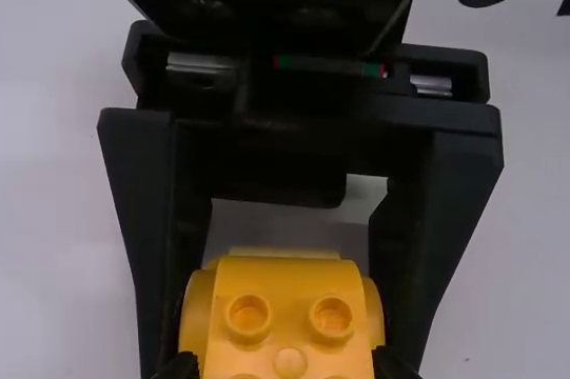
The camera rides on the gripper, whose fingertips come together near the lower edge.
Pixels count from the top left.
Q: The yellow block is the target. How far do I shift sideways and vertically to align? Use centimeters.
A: left 0.1 cm and up 1.4 cm
